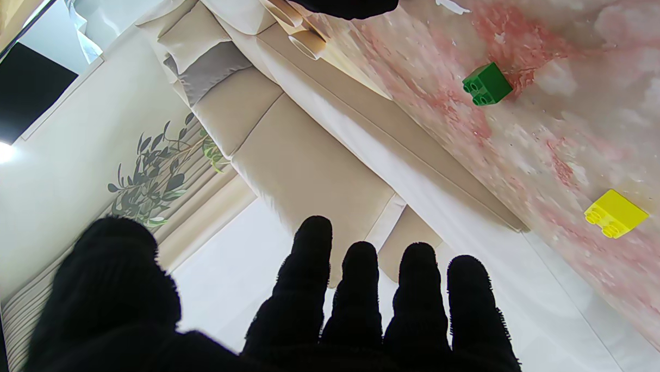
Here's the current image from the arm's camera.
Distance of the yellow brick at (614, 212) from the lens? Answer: About 23.9 centimeters.
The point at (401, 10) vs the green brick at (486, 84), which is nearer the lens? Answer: The green brick at (486, 84).
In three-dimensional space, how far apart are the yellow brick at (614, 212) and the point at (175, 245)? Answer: About 73.4 centimeters.
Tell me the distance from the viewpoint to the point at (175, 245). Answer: About 67.0 centimeters.
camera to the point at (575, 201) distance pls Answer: About 29.9 centimeters.
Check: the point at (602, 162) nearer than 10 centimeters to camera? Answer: No.
